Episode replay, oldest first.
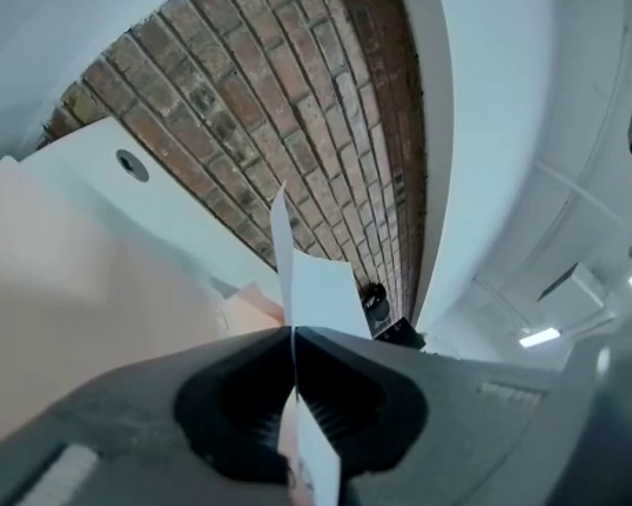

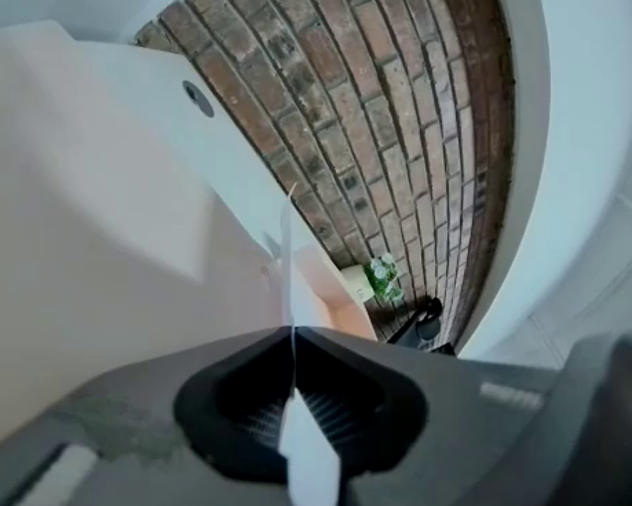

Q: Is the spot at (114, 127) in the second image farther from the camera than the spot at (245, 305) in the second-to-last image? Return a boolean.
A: False
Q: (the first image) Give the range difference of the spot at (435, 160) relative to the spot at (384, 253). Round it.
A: -40 cm.
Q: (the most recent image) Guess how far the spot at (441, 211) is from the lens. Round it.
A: 61 cm.
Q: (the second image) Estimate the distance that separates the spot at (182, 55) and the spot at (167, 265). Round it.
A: 37 cm.
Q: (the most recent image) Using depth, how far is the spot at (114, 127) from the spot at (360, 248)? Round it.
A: 63 cm.
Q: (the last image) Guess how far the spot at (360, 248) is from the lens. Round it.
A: 65 cm.
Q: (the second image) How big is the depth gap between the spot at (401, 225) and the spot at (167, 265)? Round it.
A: 52 cm.
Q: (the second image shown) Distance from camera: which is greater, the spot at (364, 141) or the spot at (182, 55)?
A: The spot at (364, 141).
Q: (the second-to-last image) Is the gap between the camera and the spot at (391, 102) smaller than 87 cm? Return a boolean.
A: True
